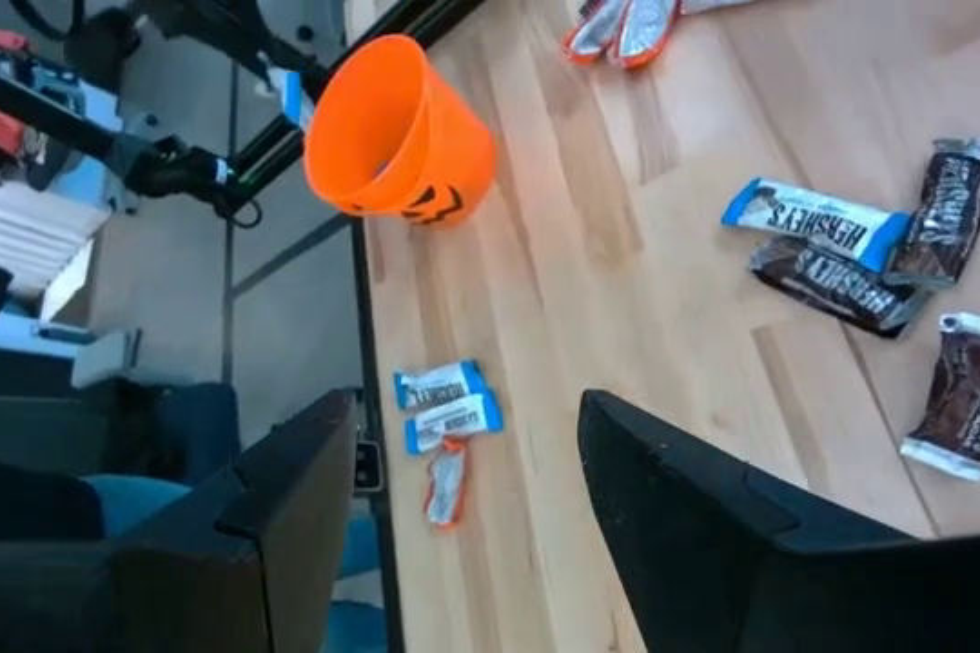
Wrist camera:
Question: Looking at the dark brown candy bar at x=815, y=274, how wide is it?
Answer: Roughly 3.0 cm

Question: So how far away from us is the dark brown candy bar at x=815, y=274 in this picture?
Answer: Roughly 32.6 cm

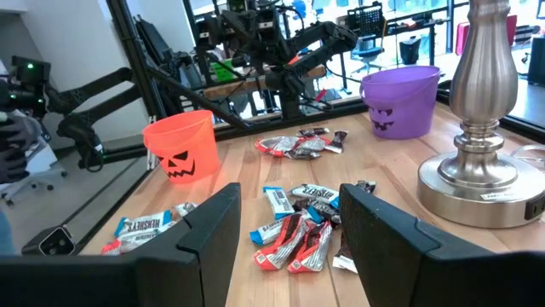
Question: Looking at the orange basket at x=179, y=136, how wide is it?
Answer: Roughly 12.1 cm

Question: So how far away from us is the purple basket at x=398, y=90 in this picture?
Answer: Roughly 49.1 cm

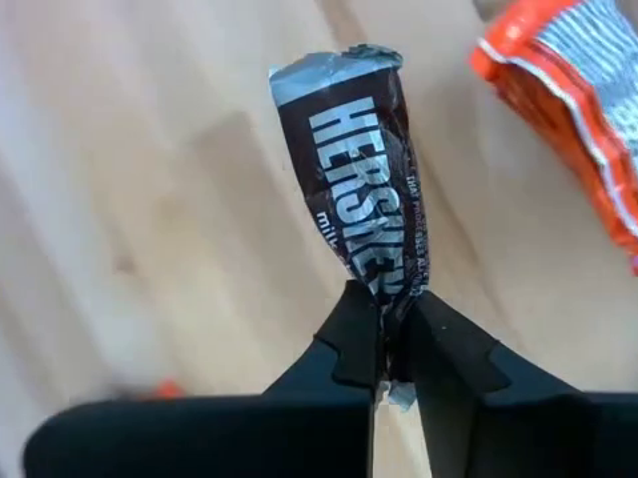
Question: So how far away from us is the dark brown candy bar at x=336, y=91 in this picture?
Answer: Roughly 8.7 cm

